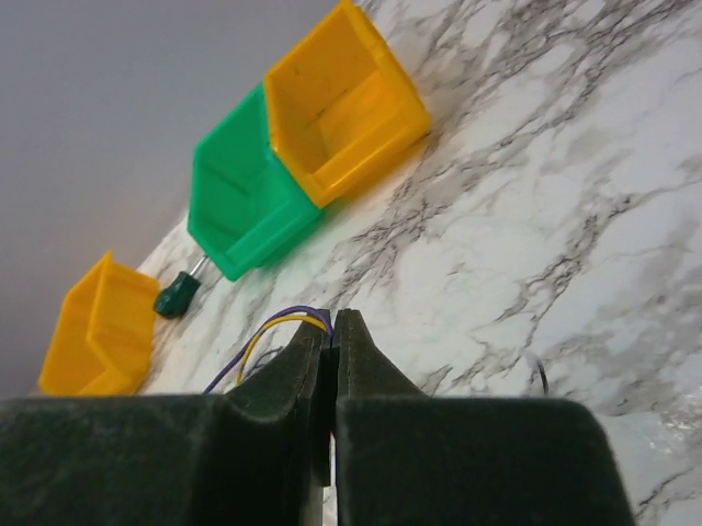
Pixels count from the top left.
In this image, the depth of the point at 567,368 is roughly 223 millimeters.
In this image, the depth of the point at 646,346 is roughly 205 millimeters.
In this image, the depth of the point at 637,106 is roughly 261 millimeters.
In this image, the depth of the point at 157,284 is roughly 598 millimeters.
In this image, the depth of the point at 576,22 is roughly 321 millimeters.
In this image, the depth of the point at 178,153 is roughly 631 millimeters.
